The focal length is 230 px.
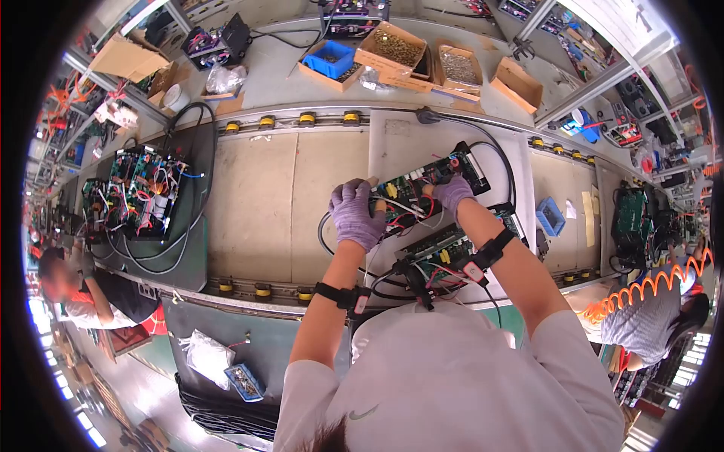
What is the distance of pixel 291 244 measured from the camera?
0.710 meters

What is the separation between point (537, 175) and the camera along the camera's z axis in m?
0.837

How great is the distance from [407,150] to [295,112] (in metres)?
0.398

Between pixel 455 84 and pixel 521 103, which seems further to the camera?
pixel 521 103

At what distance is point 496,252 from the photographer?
34.3 cm

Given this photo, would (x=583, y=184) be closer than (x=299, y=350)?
No

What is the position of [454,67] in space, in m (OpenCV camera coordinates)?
(0.278, -0.554, 0.636)

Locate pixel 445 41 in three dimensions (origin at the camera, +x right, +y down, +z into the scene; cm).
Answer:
(28.5, -75.2, 68.9)

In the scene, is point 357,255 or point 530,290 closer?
point 530,290

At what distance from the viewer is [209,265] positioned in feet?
2.290

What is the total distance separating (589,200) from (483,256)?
109.7 centimetres

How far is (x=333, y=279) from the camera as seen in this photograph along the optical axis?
1.309 ft

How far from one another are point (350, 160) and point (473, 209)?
1.640 feet

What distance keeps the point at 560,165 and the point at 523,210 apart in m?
0.441

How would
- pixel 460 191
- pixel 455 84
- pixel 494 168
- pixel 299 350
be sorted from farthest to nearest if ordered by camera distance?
pixel 494 168 → pixel 455 84 → pixel 460 191 → pixel 299 350

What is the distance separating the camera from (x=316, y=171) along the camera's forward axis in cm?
73.3

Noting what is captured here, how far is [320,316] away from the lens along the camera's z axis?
36.6 centimetres

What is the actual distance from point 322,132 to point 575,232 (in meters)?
1.208

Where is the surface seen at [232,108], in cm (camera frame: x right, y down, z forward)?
(-52.1, -42.8, 64.7)

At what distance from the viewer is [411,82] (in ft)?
2.055

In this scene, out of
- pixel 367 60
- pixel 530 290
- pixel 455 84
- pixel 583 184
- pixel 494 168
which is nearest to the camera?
pixel 530 290

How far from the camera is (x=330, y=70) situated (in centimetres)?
58.0

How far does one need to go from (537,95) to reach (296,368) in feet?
4.284
